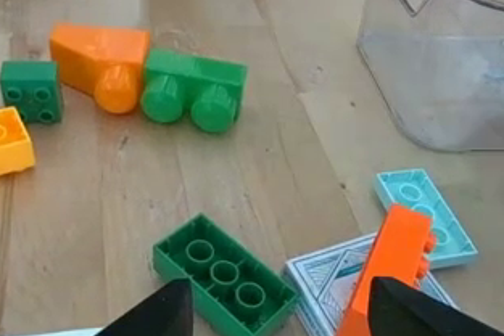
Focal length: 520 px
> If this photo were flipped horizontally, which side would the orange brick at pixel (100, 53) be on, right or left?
right
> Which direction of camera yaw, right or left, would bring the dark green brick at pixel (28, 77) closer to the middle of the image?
left
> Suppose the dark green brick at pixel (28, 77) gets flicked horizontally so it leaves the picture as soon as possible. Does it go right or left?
left
